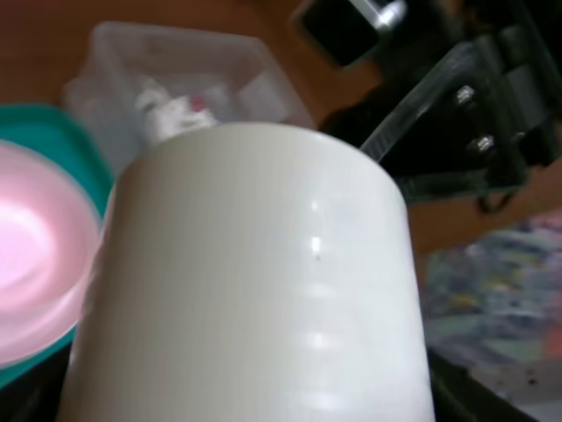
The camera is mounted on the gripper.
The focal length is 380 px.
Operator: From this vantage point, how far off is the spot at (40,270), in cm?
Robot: around 30.7 cm
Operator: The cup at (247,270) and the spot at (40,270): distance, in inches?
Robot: around 12.5 in
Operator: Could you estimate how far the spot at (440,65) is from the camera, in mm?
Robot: around 165 mm
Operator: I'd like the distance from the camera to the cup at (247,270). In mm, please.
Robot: around 63 mm
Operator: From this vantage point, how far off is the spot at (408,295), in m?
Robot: around 0.081 m
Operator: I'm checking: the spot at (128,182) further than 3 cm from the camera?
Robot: yes
